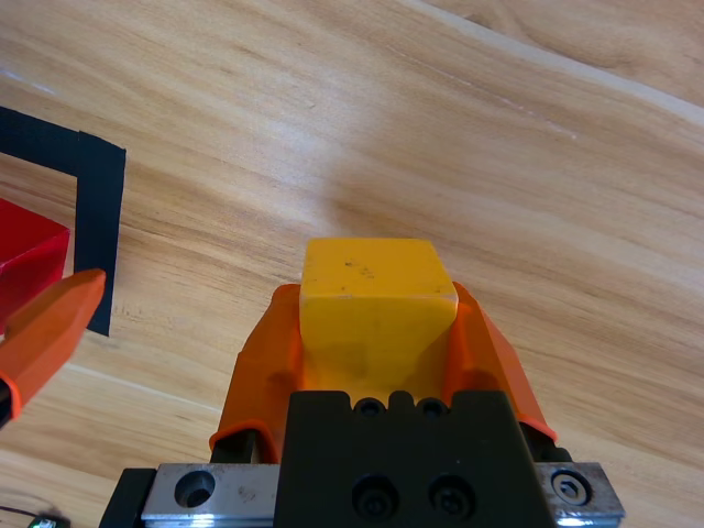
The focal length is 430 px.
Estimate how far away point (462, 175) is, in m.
0.172
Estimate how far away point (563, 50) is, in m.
0.149
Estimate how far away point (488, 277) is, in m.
0.192
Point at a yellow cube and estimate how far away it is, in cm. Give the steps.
Pixel: (374, 290)
Endpoints: (299, 321), (453, 321)
Span in the image = 453 - 299 = 154 px
Physical span ≈ 4.2 cm
Distance = focal length × physical span / span in the image = 430 × 4.2 / 154 = 11.7 cm
